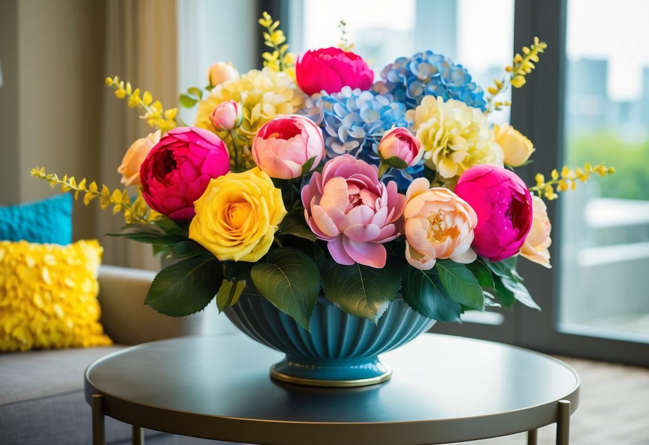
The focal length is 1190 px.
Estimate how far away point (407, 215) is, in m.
1.274
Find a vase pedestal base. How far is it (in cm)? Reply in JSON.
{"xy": [331, 371], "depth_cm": 143.2}
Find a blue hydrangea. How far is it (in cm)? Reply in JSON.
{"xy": [429, 80], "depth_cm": 141.3}
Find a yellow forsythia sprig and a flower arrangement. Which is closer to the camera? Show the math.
Yellow forsythia sprig: at (104, 196), depth ≈ 142.3 cm
Flower arrangement: at (336, 188), depth ≈ 126.7 cm
Depths: 126.7 < 142.3
Answer: flower arrangement
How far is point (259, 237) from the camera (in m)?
1.243
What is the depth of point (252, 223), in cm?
124.8
